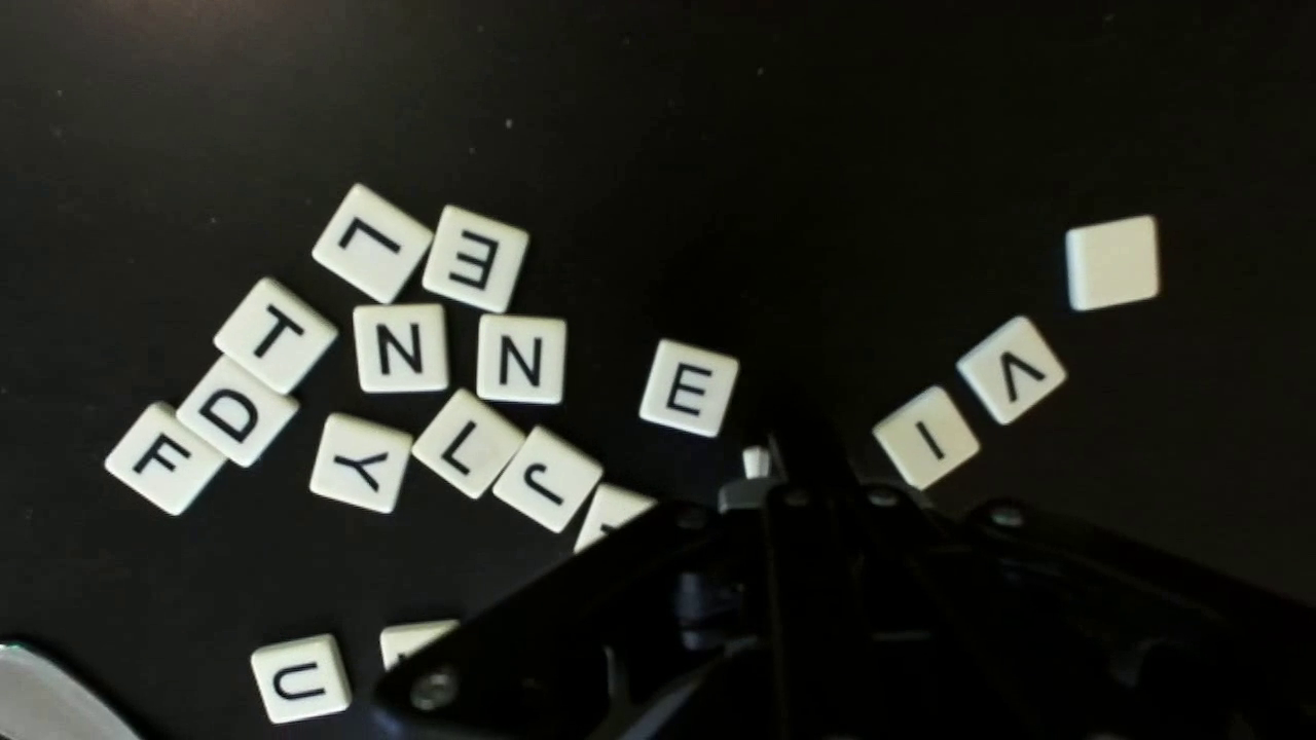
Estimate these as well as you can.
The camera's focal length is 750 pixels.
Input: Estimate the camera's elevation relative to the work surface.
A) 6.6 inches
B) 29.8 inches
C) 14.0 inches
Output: A) 6.6 inches
